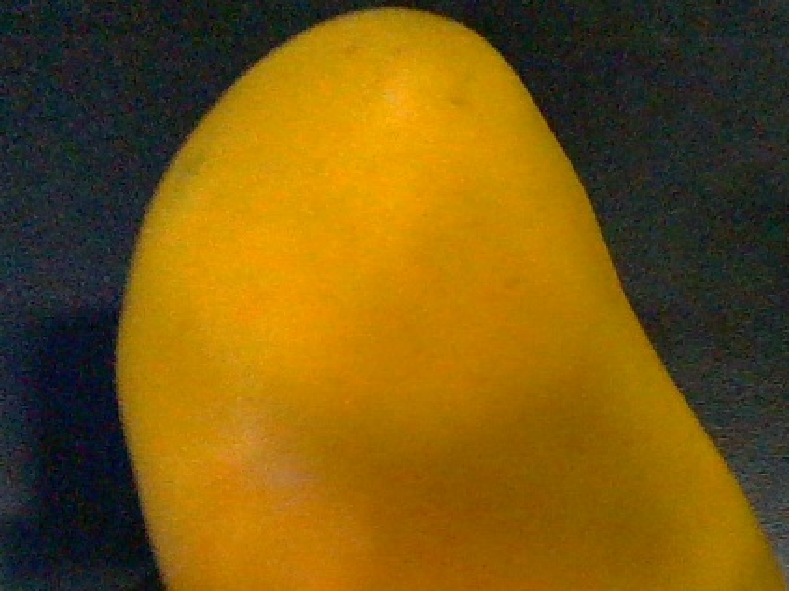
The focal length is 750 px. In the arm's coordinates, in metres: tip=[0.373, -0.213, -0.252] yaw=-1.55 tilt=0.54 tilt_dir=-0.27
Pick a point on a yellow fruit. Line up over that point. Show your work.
Yellow fruit: at (472, 577)
Where the gripper would land: (504, 561)
Gap right in the image ≈ -0.011 m
Gap up in the image ≈ 0.006 m (as if seen from straight overhead; perspective puts the point's pixel below the landing spot)
Image right, in the arm's axes = (cos(yaw), sin(yaw)) = (cos(-1.55), sin(-1.55)) = (0.021, -1.000)
Image up, in the arm's axes = (-sin(yaw), cos(yaw)) = (1.000, 0.021)
Move = gap right × image right + gap up × image up = -0.011 × (0.021, -1.000) + 0.006 × (1.000, 0.021) = (0.006, 0.011) m
New position = tip + move = (0.373, -0.213) + (0.006, 0.011) = (0.379, -0.202) m
Distance to move = √(0.006² + 0.011²) = 0.013 m
Lined up before moving (within 0.02 m)? 0.013 < 0.02, so yes
